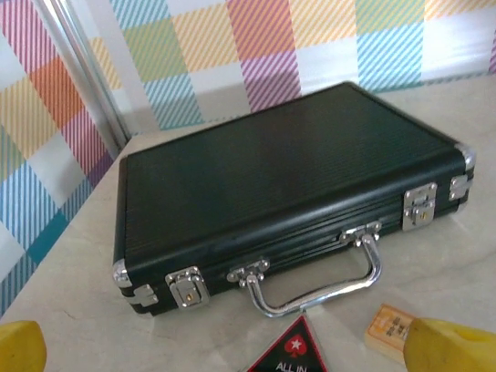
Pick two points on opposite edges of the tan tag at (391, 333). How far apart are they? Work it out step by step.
Actual size ~ 3.1 cm
Edges: (382, 353), (403, 311)
Apparent size = sqrt((403 - 382)**2 + (353 - 311)**2) = 47 px
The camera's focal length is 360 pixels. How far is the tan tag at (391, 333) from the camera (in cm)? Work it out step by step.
Distance = focal length * actual size / apparent size = 360 * 3.1 / 47 = 23.7 cm
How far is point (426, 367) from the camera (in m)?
0.09
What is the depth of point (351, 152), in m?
0.31
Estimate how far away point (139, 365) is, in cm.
27.7
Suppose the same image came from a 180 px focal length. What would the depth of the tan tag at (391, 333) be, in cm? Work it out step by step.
Distance = focal length * actual size / apparent size = 180 * 3.1 / 47 = 11.9 cm
